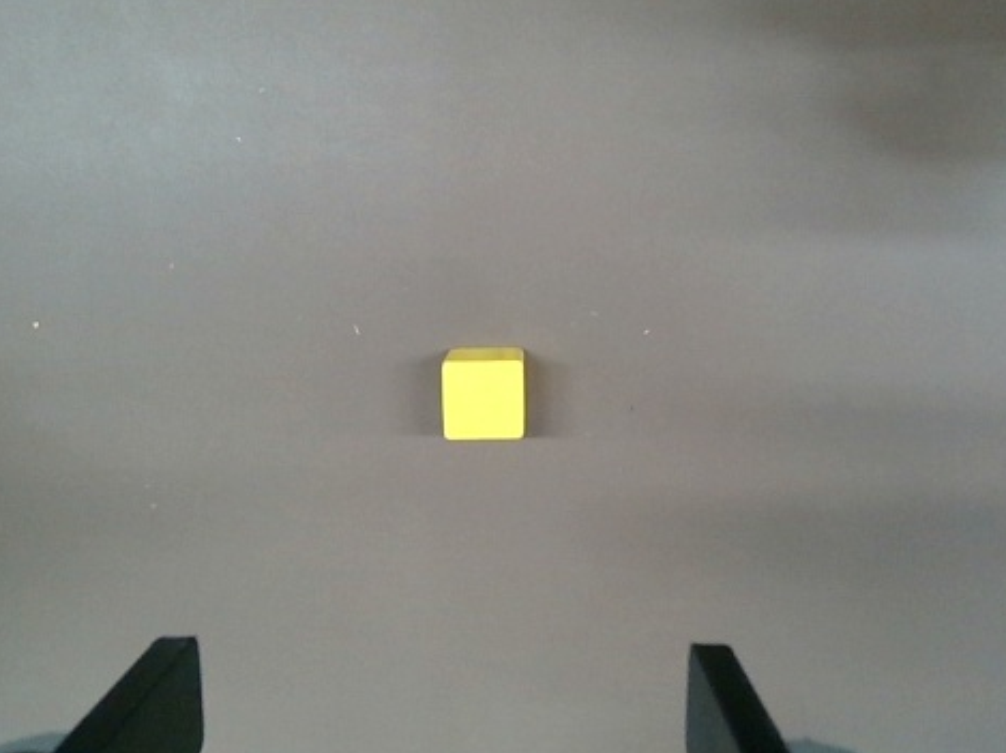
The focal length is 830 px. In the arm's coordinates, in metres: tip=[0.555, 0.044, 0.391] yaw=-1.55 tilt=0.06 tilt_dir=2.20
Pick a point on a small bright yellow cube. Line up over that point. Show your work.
Small bright yellow cube: pixel (481, 378)
Spot straight below the gripper: (513, 372)
Error right in the picture ≈ -0.020 m
Error up in the picture ≈ -0.004 m
Picture right, in the arm's axes = (cos(yaw), sin(yaw)) = (cos(-1.55), sin(-1.55)) = (0.021, -1.000)
Picture up, in the arm's axes = (-sin(yaw), cos(yaw)) = (1.000, 0.021)
Move = error right × picture right + error up × picture up = -0.020 × (0.021, -1.000) + (-0.004) × (1.000, 0.021) = (-0.004, 0.020) m
New position = tip + move = (0.555, 0.044) + (-0.004, 0.020) = (0.551, 0.064) m
Distance to move = √((-0.004)² + 0.020²) = 0.02040 m
Already lined up (within 0.02 m)? 0.02040 ≥ 0.02, so no
